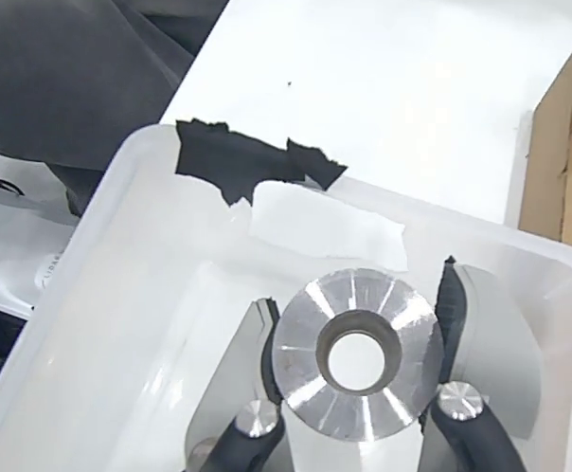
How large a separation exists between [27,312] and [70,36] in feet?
0.869

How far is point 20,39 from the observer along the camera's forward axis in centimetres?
43.8

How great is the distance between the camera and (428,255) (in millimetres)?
199

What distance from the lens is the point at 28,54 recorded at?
44.4cm

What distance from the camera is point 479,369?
0.090 meters

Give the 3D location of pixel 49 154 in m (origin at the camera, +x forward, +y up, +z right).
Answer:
(0.498, 0.077, -0.228)

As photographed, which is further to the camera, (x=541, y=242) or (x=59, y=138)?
(x=59, y=138)

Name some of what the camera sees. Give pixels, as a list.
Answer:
- clear plastic tray (109, 197)

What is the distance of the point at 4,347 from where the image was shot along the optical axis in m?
0.590

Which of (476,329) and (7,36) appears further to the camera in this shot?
(7,36)

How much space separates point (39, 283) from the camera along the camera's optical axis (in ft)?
1.682

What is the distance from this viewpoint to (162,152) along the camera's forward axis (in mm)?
200

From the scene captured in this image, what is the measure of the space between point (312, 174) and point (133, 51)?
0.371 m

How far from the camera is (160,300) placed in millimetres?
264

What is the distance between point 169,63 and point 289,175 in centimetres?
39.6

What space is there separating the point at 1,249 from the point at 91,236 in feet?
1.404

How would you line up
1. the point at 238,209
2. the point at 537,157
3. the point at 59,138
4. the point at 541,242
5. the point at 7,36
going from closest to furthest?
the point at 541,242
the point at 238,209
the point at 537,157
the point at 7,36
the point at 59,138

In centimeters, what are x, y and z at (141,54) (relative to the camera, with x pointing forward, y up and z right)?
(49.3, 17.3, -13.8)
